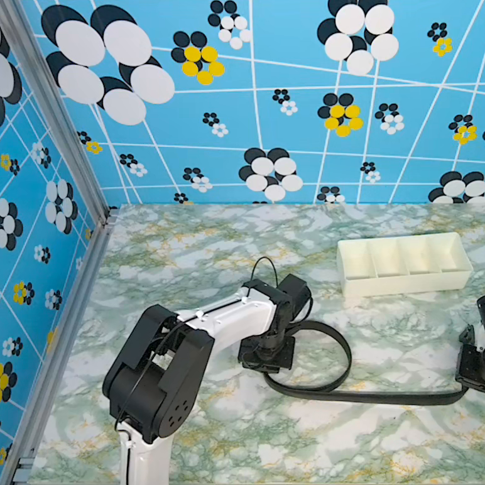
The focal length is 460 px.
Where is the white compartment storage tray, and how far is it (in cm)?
(411, 263), 111.9 cm
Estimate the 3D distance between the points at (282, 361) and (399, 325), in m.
0.302
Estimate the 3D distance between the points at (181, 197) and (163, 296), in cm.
30.5
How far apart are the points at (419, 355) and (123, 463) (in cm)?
61.6
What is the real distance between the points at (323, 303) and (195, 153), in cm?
48.2
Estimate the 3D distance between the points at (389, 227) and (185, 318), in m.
0.758
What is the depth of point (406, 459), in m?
0.837
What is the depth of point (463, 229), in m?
1.195
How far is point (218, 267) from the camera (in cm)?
111.8
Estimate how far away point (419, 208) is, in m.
1.242
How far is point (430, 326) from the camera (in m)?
1.014
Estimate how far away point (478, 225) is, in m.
1.208
